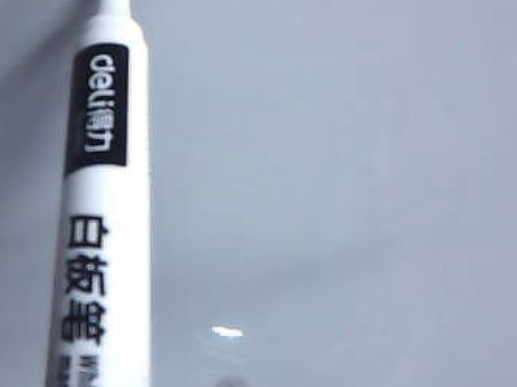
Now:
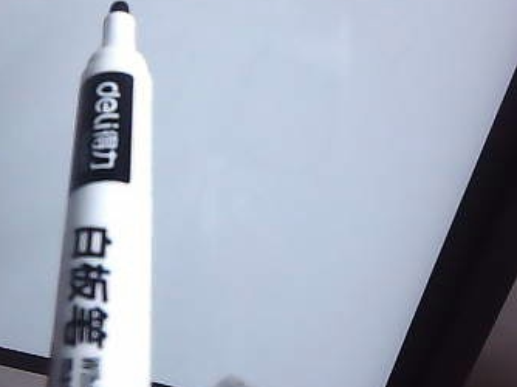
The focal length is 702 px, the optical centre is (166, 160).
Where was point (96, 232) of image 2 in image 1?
moved
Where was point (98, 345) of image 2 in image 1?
moved
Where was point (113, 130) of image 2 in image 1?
moved
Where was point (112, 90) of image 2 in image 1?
moved
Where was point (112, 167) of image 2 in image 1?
moved
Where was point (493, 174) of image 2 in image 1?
out of view
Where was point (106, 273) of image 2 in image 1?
moved
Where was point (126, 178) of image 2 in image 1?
moved
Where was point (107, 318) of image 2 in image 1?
moved
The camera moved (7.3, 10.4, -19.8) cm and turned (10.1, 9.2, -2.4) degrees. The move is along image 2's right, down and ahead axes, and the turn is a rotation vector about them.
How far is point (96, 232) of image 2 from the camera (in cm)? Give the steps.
Match in image 1: it moved, so can't triangulate
Estimated depth ≈ 10.4 cm
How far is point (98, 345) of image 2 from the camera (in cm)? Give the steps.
Match in image 1: it moved, so can't triangulate
Estimated depth ≈ 9.3 cm
